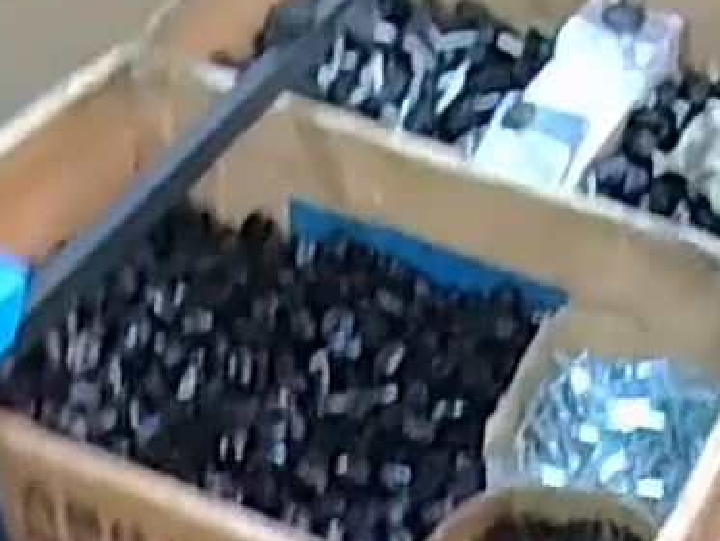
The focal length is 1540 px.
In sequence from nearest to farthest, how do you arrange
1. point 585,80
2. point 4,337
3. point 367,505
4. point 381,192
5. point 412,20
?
point 4,337, point 367,505, point 381,192, point 585,80, point 412,20

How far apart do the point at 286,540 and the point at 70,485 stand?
128 mm

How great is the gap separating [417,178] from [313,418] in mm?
185

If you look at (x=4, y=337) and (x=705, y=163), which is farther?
(x=705, y=163)

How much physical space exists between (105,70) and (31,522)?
1.170ft

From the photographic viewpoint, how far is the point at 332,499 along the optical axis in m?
0.995

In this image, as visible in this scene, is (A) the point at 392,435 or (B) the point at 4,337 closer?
(B) the point at 4,337

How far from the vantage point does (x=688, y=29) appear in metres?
1.304

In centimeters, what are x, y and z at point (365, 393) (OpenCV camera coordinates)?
(0.4, 8.4, 106.2)

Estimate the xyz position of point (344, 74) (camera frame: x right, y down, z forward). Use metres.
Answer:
(-0.013, -0.168, 1.337)

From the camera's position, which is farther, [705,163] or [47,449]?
[705,163]

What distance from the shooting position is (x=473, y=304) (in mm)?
1080

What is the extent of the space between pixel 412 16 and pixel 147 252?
371 mm

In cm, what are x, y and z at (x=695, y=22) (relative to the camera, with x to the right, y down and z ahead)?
(28.7, -21.3, 130.0)

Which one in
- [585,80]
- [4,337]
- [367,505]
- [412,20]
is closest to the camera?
[4,337]

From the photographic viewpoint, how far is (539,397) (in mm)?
1057

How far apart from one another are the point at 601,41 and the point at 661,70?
56 mm

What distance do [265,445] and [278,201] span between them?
0.698 feet

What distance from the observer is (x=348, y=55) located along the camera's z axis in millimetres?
1352

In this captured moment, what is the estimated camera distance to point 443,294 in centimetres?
109.2

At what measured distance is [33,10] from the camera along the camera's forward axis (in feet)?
7.914

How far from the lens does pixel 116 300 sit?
109.7 centimetres

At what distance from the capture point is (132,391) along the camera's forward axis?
1.029 m
